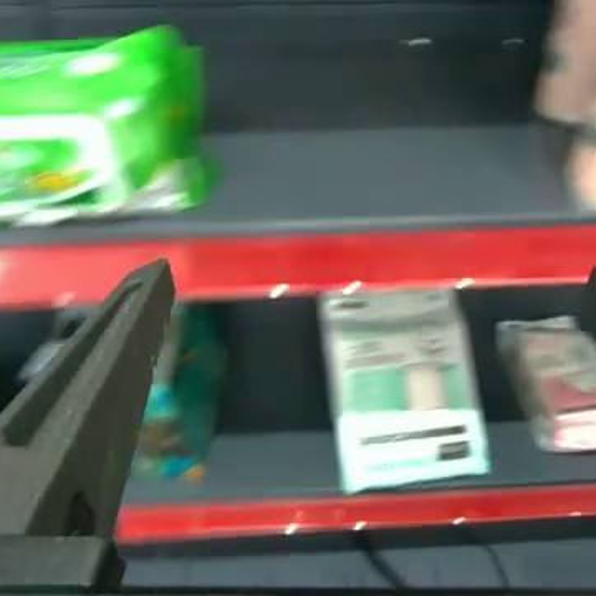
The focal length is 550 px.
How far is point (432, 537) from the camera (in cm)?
94.9
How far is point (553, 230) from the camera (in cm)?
36.3
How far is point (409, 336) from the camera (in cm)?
66.8
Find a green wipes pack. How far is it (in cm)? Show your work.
Position in the image: (28, 131)
Opposite edges: (4, 43), (15, 221)
Apparent size = √((15 - 4)² + (221 - 43)²) = 178 px
Actual size ≈ 10.8 cm
Depth = focal length · actual size / apparent size = 550 · 10.8 / 178 = 33.4 cm
